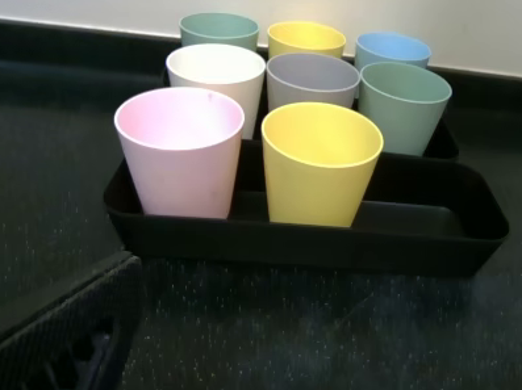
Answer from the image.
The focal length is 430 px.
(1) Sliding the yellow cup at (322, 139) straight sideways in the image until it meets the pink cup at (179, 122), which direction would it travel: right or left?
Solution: left
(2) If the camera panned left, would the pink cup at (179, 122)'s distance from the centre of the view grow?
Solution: no
